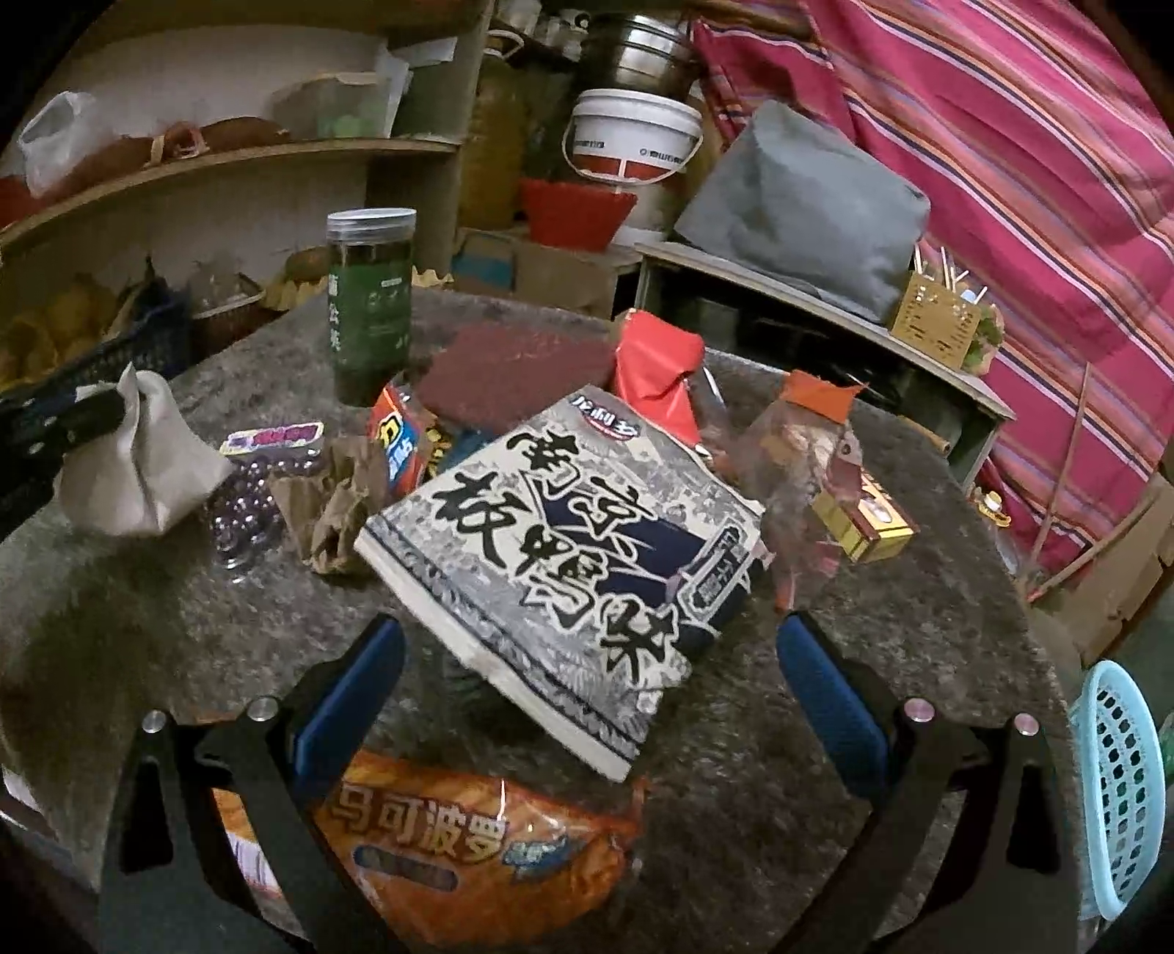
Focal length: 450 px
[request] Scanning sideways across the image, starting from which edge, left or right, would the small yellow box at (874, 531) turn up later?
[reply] left
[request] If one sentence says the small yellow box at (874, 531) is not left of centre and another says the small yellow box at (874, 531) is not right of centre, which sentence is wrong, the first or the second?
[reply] the second
